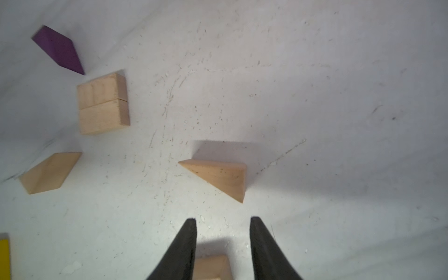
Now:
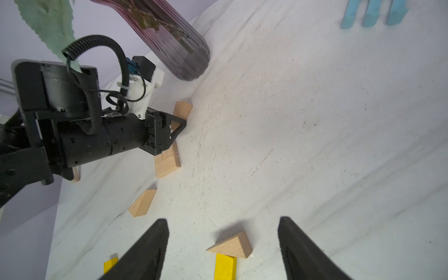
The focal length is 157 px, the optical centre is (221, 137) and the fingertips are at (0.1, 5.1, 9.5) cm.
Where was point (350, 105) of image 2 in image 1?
out of view
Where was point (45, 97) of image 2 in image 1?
out of view
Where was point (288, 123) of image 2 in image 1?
[345, 100]
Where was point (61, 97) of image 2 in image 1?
out of view
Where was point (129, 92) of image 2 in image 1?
out of view
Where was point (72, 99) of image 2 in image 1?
out of view
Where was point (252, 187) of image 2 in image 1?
[254, 192]
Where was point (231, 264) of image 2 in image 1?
out of view
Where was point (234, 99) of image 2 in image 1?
[253, 26]
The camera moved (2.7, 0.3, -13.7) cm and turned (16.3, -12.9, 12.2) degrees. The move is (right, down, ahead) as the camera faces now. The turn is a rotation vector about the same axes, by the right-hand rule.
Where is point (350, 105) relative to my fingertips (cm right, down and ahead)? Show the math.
Same point in image 1: out of view, so can't triangulate
Depth by eye ≈ 22.3 cm
Right of the camera ≈ 18.3 cm
Down from the camera ≈ -4.3 cm
From the fingertips = (right, down, depth) - fingertips = (18.3, -4.3, 22.3) - (0.1, 5.1, 9.5) = (18.2, -9.4, 12.8) cm
Would the fingertips close on that exact spot? no
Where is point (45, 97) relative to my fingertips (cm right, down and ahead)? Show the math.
Same point in image 1: out of view, so can't triangulate
Depth by eye ≈ 18.0 cm
Right of the camera ≈ -20.3 cm
Down from the camera ≈ -4.3 cm
From the fingertips = (right, down, depth) - fingertips = (-20.3, -4.3, 18.0) - (0.1, 5.1, 9.5) = (-20.4, -9.4, 8.5) cm
Would the fingertips close on that exact spot? no
